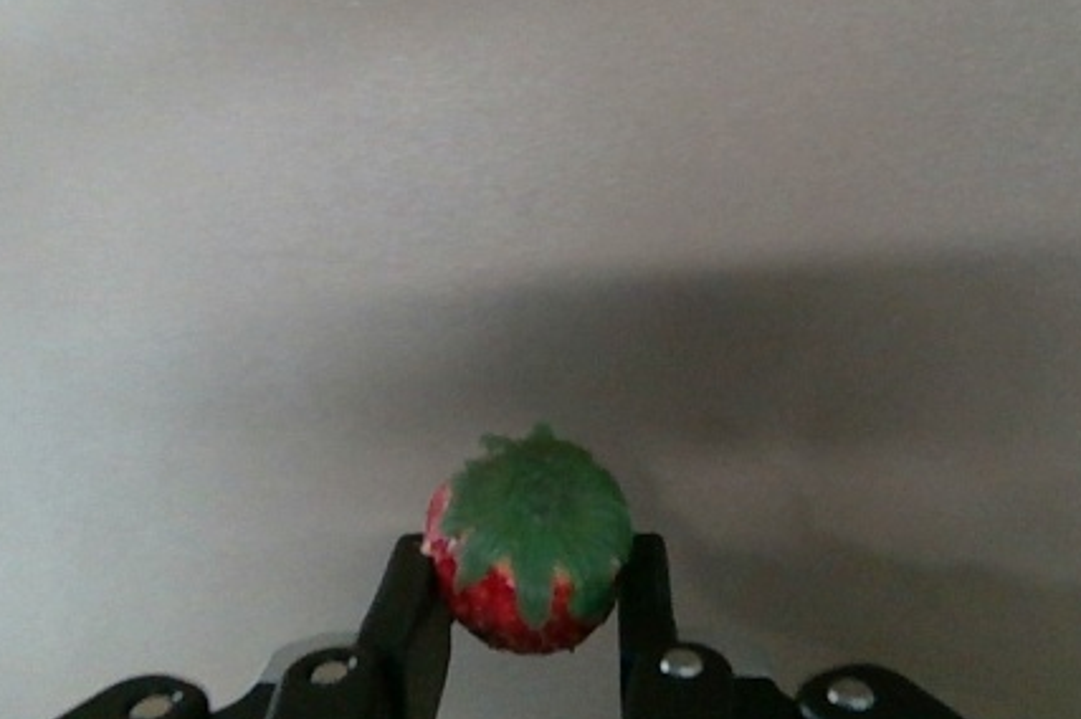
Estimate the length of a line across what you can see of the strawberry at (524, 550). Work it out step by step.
Actual span ~ 3.1 cm
Endpoints: (461, 621), (602, 464)
Apparent span = sqrt((602 - 461)**2 + (621 - 464)**2) = 211 px
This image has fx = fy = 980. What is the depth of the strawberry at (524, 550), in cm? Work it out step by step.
Depth = focal length * actual span / apparent span = 980 * 3.1 / 211 = 14.4 cm
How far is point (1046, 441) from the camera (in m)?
0.145
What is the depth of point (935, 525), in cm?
15.4
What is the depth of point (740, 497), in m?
0.170
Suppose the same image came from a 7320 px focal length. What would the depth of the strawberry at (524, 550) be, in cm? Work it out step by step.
Depth = focal length * actual span / apparent span = 7320 * 3.1 / 211 = 107.5 cm
